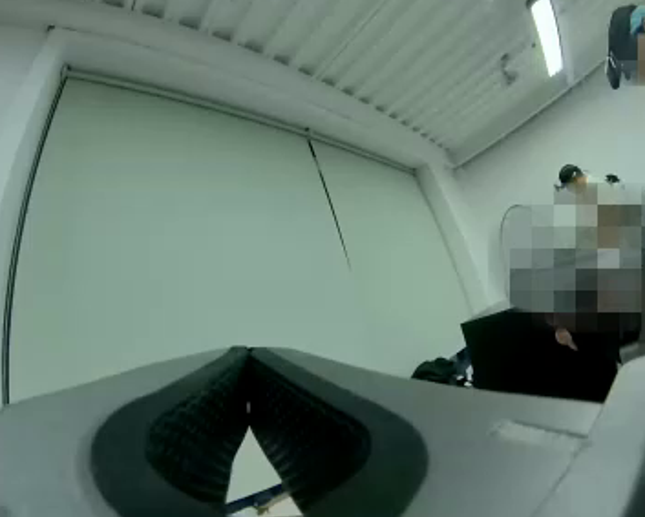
[INFO] the point at 355,296 to the point at 461,280 dist (feet): 6.4
[INFO] the point at 26,305 to the point at 324,119 dist (feet): 7.4
[INFO] the point at 492,234 to the point at 165,174 dist (feet): 13.4
